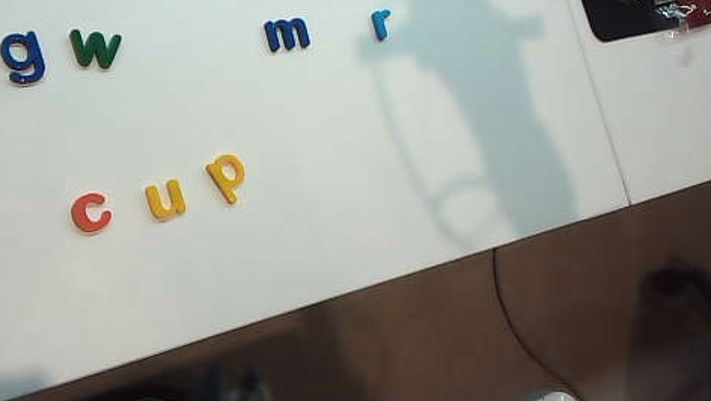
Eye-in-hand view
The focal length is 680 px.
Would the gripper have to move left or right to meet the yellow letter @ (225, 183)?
Left
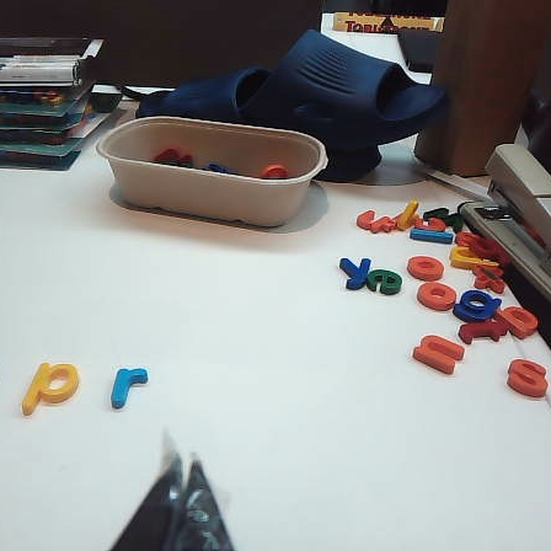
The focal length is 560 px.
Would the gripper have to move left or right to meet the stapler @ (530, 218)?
Right
